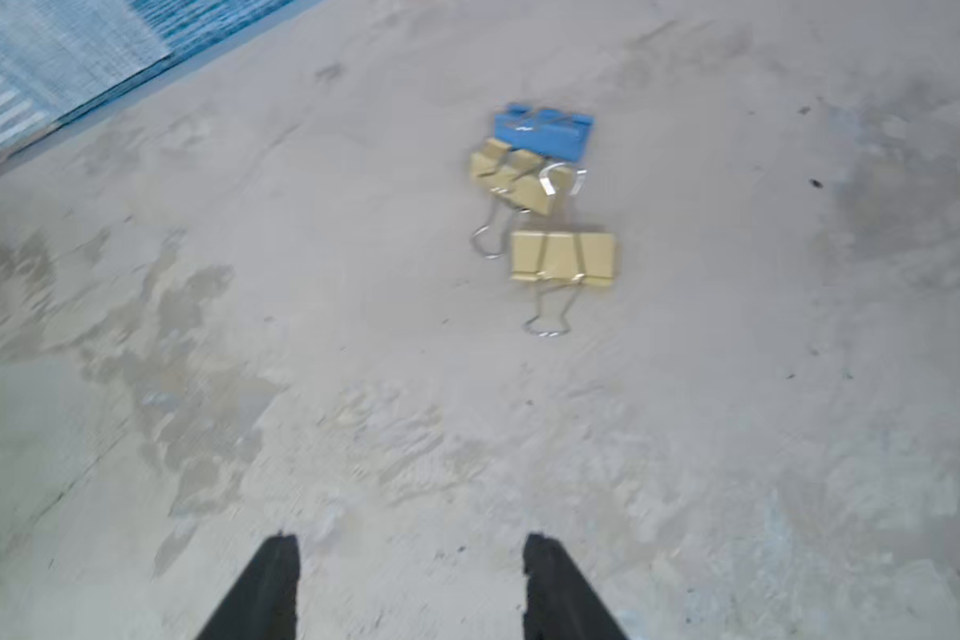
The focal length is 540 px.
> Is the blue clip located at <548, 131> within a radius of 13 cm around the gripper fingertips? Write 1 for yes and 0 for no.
0
